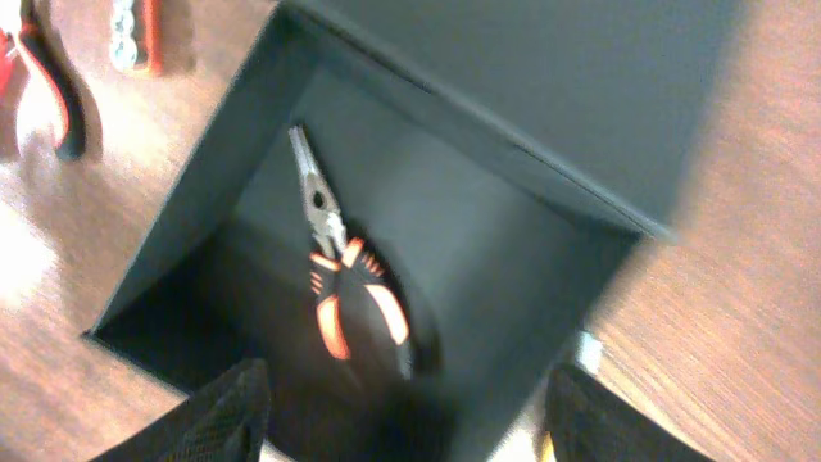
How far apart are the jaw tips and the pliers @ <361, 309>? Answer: 18 cm
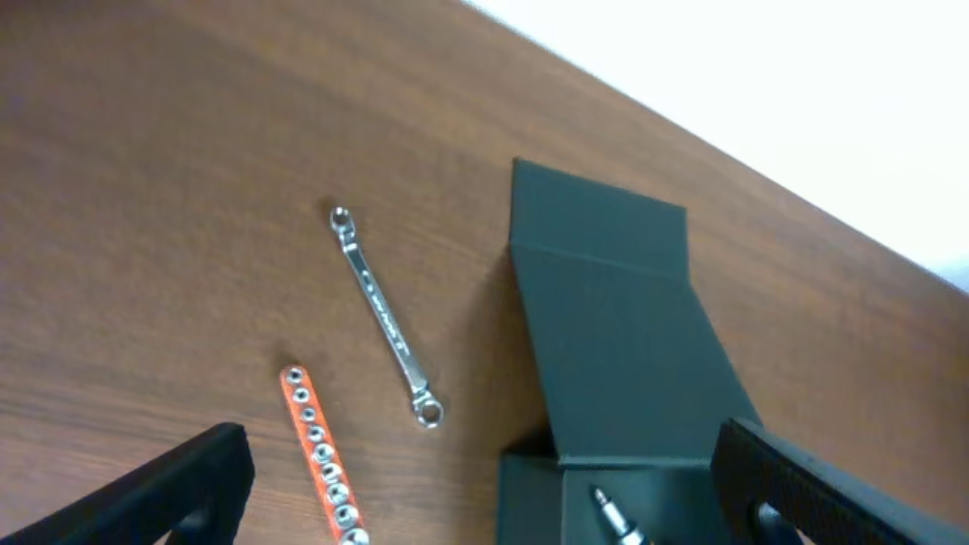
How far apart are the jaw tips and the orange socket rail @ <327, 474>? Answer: 24 cm
